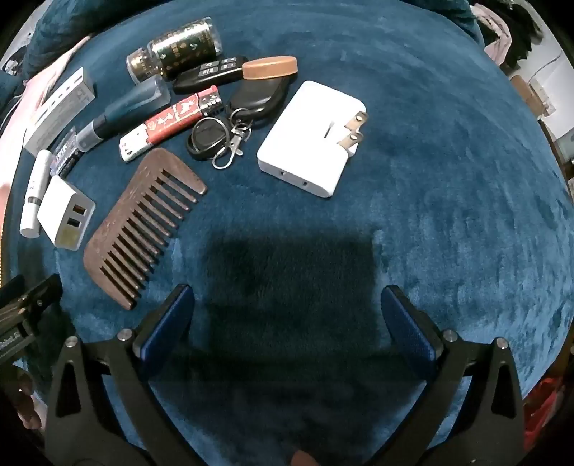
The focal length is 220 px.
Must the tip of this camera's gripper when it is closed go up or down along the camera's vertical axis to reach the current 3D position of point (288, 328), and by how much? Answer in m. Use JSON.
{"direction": "down", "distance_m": 0.030}

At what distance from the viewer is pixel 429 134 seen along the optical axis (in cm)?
17.5

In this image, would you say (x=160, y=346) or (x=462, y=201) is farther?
(x=462, y=201)

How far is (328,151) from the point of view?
15.1 centimetres

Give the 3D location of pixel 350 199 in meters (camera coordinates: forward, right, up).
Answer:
(0.160, 0.050, 0.022)

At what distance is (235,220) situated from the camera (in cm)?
15.9

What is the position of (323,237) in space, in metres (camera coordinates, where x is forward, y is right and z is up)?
(0.154, 0.028, -0.006)

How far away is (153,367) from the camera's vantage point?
6.3 cm

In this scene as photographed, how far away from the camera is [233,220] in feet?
0.521

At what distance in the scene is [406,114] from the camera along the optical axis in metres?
0.181

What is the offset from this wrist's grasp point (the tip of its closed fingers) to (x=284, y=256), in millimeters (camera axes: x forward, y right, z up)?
(22, 0, 18)

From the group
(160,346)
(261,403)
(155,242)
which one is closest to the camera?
(160,346)

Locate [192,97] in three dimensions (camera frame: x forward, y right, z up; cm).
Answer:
(18.1, -9.2, 13.4)

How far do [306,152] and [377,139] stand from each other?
0.251 feet

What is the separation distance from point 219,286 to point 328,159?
0.118 meters

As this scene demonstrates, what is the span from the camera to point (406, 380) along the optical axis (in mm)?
122

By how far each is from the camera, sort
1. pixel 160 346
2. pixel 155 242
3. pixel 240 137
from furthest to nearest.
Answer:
pixel 240 137, pixel 155 242, pixel 160 346

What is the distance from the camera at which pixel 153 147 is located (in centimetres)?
18.4

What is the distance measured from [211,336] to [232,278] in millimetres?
46

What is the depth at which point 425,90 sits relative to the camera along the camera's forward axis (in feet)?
0.637

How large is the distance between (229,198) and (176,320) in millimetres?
100

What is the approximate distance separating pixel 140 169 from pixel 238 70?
0.147 meters

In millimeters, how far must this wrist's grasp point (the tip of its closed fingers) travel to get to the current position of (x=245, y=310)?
35

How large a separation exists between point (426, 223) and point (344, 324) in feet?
0.339

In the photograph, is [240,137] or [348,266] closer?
[348,266]

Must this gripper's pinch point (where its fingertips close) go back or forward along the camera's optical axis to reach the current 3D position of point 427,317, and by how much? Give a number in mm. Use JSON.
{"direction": "back", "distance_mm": 52}

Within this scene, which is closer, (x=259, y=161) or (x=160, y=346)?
(x=160, y=346)
